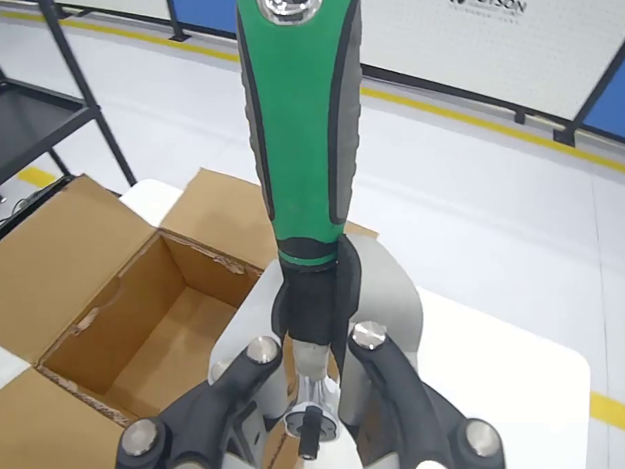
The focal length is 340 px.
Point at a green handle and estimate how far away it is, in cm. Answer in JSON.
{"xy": [297, 41], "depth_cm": 6.6}
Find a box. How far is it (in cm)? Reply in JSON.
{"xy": [117, 310], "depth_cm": 45.9}
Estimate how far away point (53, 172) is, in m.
1.703
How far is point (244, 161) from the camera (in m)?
1.773
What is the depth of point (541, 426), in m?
0.498
